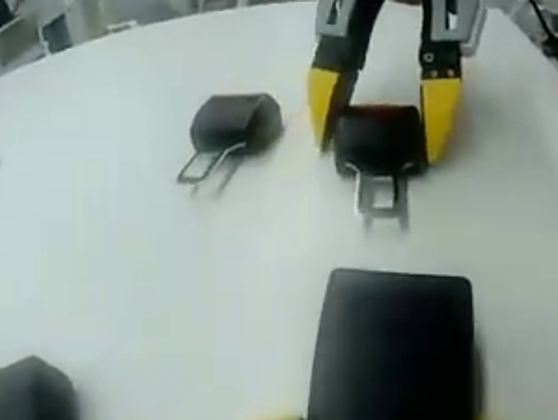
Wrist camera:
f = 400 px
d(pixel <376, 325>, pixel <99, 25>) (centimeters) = 343
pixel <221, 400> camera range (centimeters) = 13
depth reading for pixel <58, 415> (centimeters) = 13
